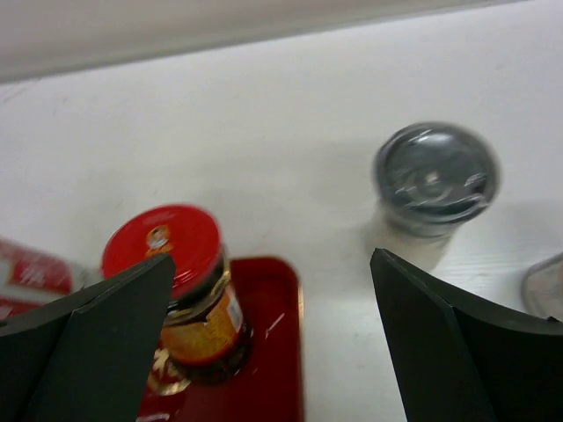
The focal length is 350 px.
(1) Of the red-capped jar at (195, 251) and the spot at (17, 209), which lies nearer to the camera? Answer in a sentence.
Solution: Of the red-capped jar at (195, 251) and the spot at (17, 209), the shallower in depth is the red-capped jar at (195, 251).
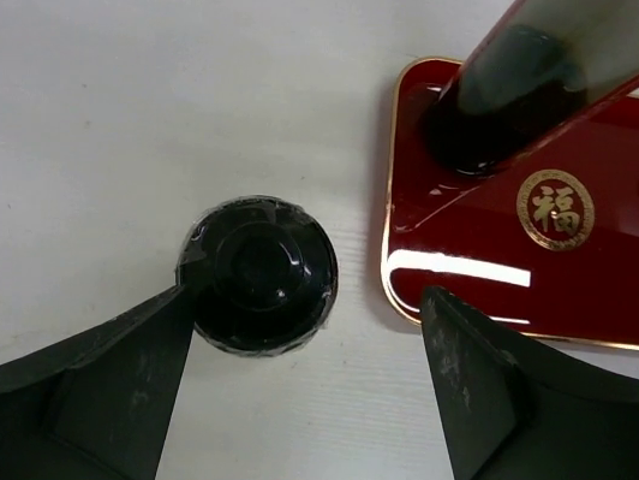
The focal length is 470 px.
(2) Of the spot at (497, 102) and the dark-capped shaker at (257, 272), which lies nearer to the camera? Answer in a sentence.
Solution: Of the spot at (497, 102) and the dark-capped shaker at (257, 272), the shallower in depth is the dark-capped shaker at (257, 272).
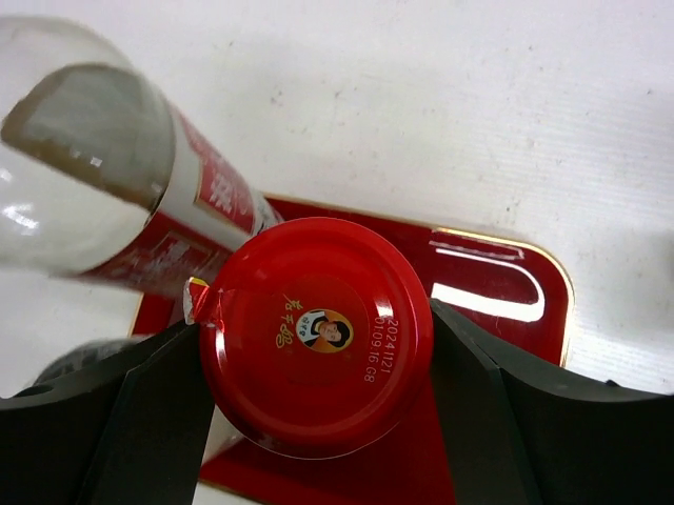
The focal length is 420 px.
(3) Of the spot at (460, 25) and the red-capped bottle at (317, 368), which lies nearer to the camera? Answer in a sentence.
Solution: Of the spot at (460, 25) and the red-capped bottle at (317, 368), the shallower in depth is the red-capped bottle at (317, 368).
